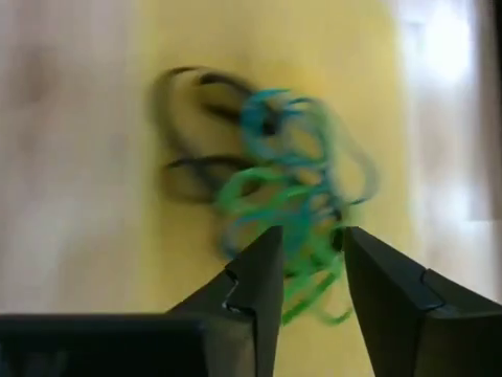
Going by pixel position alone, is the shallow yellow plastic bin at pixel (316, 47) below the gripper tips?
No.

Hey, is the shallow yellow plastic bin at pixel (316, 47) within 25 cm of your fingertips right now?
Yes.

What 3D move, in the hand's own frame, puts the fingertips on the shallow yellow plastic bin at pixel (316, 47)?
Right: 0.7 cm, then up: 6.3 cm, then forward: 15.8 cm.

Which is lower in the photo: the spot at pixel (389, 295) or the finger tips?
The spot at pixel (389, 295).

